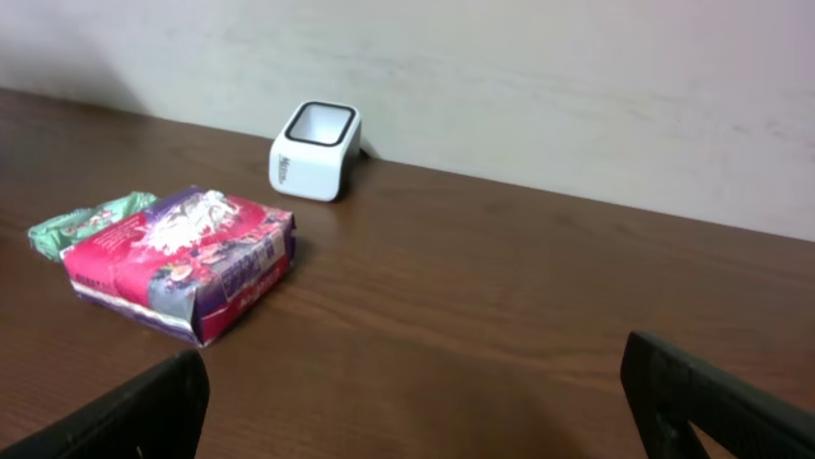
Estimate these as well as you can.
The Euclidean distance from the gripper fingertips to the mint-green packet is 14.9 in.
